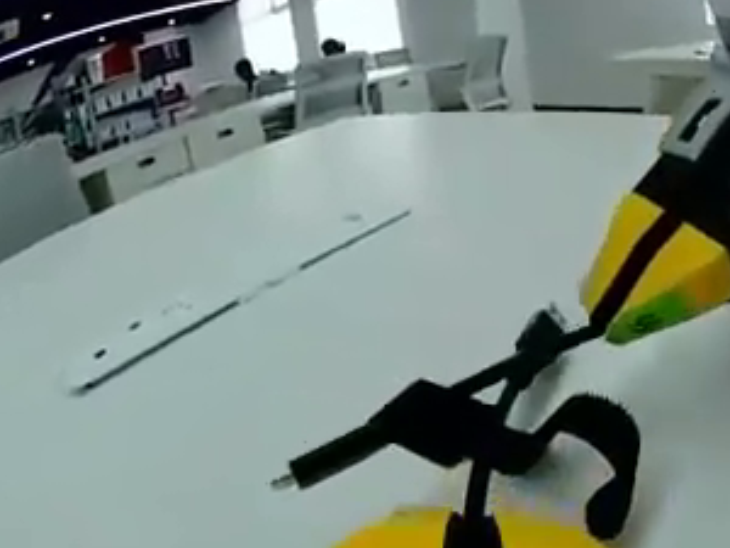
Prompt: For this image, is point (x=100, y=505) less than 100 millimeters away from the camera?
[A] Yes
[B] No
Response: B

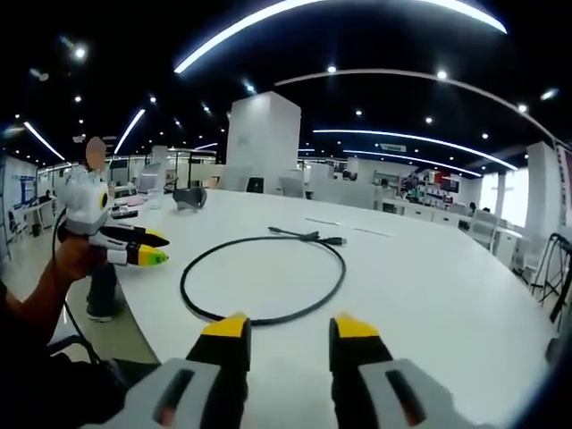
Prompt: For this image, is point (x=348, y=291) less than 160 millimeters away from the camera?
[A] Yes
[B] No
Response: B

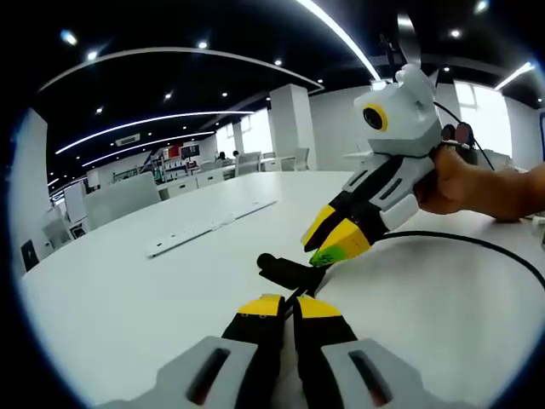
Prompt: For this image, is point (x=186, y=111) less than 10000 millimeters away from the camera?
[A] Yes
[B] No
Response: A

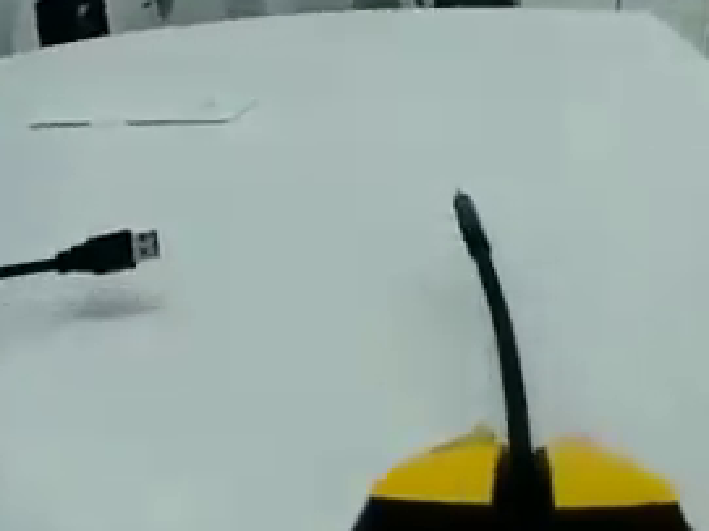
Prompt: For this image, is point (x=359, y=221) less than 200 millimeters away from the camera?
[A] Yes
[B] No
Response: B

